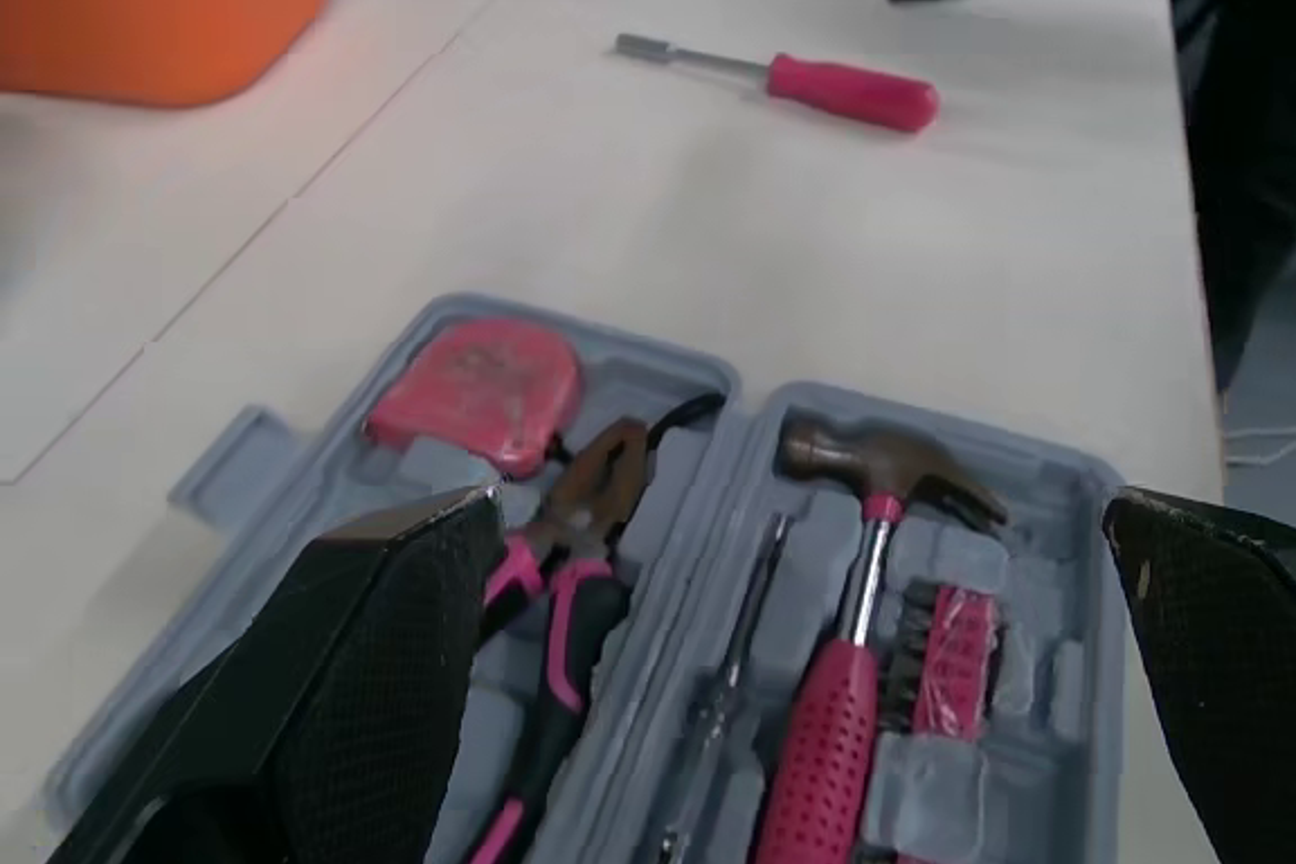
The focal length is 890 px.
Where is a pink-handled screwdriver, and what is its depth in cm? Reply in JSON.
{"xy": [896, 102], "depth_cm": 43.8}
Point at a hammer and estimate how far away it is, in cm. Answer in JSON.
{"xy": [896, 471], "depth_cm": 28.3}
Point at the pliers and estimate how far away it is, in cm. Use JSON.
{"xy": [556, 556], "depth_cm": 26.2}
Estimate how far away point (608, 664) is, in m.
0.239
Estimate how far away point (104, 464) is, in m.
0.291
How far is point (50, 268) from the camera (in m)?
0.353
